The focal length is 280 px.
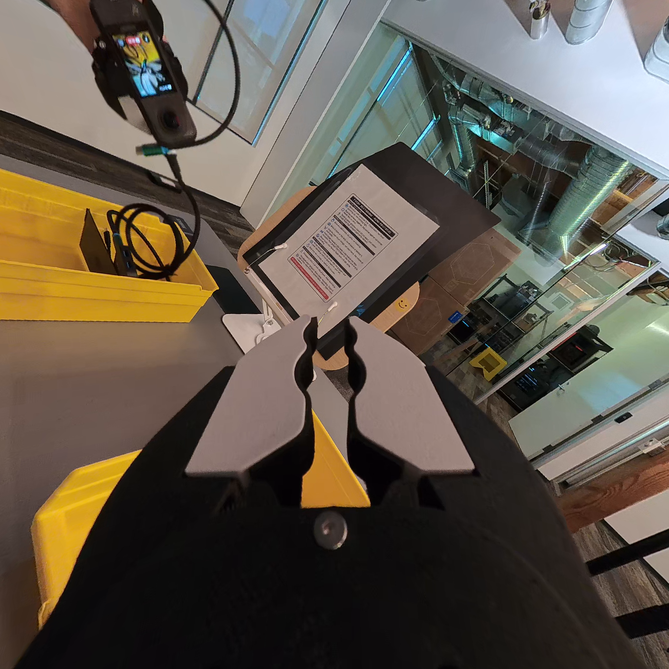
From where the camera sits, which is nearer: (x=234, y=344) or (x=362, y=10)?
(x=234, y=344)

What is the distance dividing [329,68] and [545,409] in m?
4.978

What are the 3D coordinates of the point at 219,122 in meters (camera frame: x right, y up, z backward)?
(-1.145, 2.105, -2.792)

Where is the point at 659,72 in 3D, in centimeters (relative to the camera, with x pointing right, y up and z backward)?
(209.2, 169.0, -180.9)

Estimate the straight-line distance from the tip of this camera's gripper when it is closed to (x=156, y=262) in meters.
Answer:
0.626

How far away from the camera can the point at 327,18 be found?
106.57 inches

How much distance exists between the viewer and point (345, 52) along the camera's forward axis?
2.784m

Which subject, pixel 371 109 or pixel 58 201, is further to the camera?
pixel 371 109

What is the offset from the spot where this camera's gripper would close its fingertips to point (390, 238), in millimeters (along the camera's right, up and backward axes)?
(100, 164, -353)

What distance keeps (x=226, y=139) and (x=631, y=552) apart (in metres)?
4.204

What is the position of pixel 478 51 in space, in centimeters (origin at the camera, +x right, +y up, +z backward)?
(119.7, 235.1, -233.1)

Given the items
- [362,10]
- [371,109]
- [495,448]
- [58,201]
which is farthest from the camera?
[371,109]

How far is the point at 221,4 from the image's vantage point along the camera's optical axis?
87.97 inches

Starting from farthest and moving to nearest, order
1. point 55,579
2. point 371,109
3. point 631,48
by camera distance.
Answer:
point 371,109 → point 631,48 → point 55,579

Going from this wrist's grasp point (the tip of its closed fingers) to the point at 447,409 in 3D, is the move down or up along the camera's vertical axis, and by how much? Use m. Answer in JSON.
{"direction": "down", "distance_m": 0.028}

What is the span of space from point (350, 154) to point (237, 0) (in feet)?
7.332

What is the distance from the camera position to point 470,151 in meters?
4.862

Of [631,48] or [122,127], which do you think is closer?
[631,48]

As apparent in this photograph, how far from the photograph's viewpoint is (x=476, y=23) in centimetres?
232.6

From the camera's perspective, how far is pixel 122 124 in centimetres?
231.0

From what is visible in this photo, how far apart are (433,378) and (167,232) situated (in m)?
0.672

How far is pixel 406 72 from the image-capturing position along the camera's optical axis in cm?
384.5

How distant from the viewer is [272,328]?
716mm

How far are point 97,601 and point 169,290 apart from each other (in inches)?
19.01

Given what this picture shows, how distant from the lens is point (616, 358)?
3.660 metres

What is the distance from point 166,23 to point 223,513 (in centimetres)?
339.1

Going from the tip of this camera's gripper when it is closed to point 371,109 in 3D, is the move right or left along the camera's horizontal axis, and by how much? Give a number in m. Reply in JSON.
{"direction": "right", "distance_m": 0.528}
